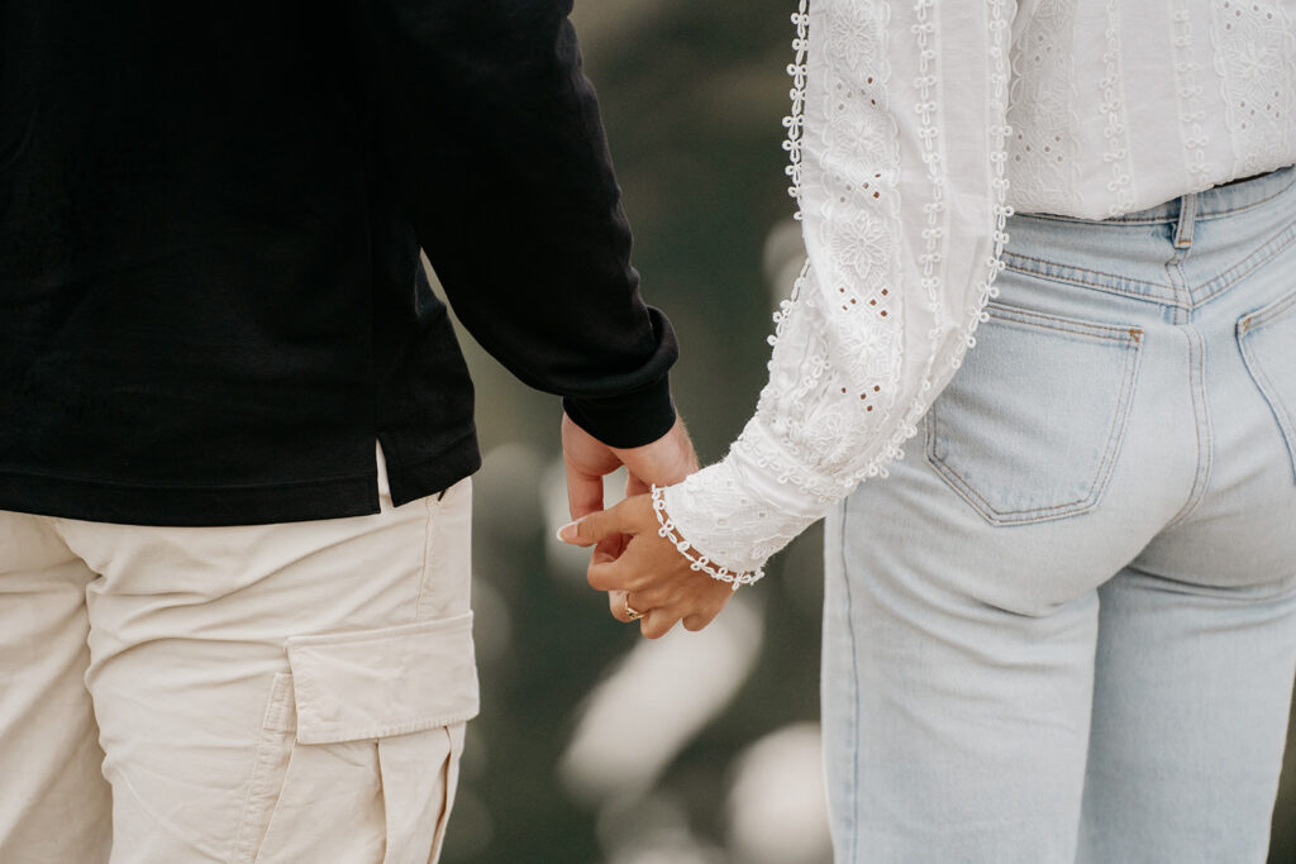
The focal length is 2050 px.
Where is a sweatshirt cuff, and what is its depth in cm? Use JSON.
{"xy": [625, 415], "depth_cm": 147.5}
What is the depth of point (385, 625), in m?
1.410
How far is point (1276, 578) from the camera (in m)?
1.470
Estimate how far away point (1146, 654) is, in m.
1.499
